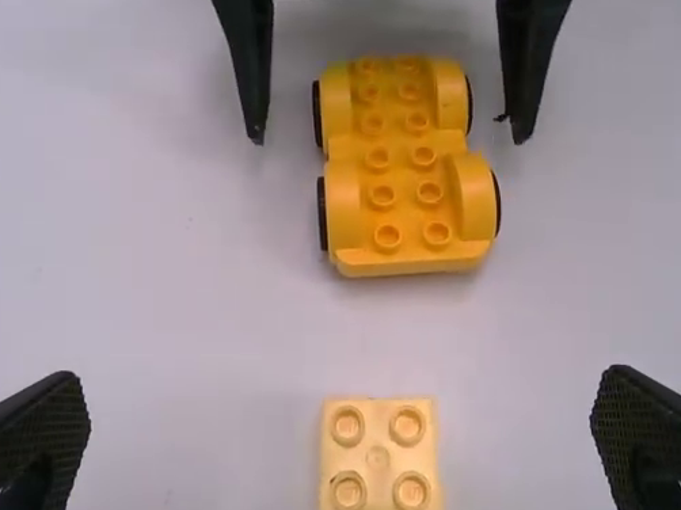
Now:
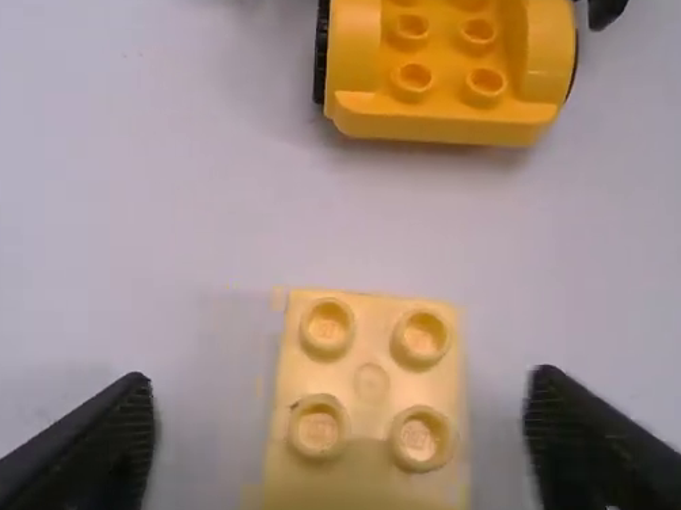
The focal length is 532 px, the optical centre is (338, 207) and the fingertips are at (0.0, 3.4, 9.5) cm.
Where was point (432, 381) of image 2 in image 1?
[416, 454]
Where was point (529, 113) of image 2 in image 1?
[471, 249]
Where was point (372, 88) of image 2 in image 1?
[360, 246]
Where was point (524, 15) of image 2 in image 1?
[458, 180]
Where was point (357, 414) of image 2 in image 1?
[371, 480]
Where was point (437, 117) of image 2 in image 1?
[408, 260]
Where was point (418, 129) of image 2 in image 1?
[396, 268]
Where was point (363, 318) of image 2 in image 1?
[368, 416]
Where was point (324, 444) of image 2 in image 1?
[352, 501]
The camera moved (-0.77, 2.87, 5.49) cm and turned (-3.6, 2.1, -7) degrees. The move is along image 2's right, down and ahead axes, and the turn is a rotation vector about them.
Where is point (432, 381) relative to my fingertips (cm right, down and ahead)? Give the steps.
Match in image 1: (416, 454)
Lens distortion: small
Without the rotation = (416, 454) rotated by (3.6, -2.1, 7) degrees = (367, 420)
Parallax in x = 367 − 432 = -65 px
Pixels from centre = 367 − 338 = 29 px
Depth = (focal length × move right − pixels from centre × move ahead) ÷ parallax = (532 × (-0.77) − 29 × 5.49) ÷ (-65) = (-409.64 − 159.21) ÷ (-65) = -568.85 ÷ (-65) = 8.8 cm
Right of the camera = (x − centre x) × depth ÷ focal length = (432 − 338) × 8.8 ÷ 532 = 1.6 cm
Down from the camera = (y − centre y) × depth ÷ focal length = (381 − 207) × 8.8 ÷ 532 = 2.9 cm
Offset = (right, down, depth) − fingertips = (1.6, 2.9, 8.8) − (0.0, 3.4, 9.5) = (1.6, -0.5, -0.7) cm
Would the fingertips close on that exact spot? yes
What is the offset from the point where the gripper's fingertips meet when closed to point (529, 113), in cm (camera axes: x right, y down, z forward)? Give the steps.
Match in image 1: (471, 249)
Lens distortion: small
Without the rotation = (471, 249) rotated by (3.6, -2.1, 7) degrees = (446, 230)
Parallax in y = 230 − 113 = 117 px
Pixels from centre = 230 − 207 = 23 px
Depth = (focal length × move down − pixels from centre × move ahead) ÷ parallax = (532 × 2.87 − 23 × 5.49) ÷ 117 = (1526.84 − 126.27) ÷ 117 = 1400.57 ÷ 117 = 12.0 cm
Right of the camera = (x − centre x) × depth ÷ focal length = (529 − 338) × 12.0 ÷ 532 = 4.3 cm
Down from the camera = (y − centre y) × depth ÷ focal length = (113 − 207) × 12.0 ÷ 532 = -2.1 cm
Offset = (right, down, depth) − fingertips = (4.3, -2.1, 12.0) − (0.0, 3.4, 9.5) = (4.3, -5.5, 2.5) cm
Would the fingertips close on that exact spot? no
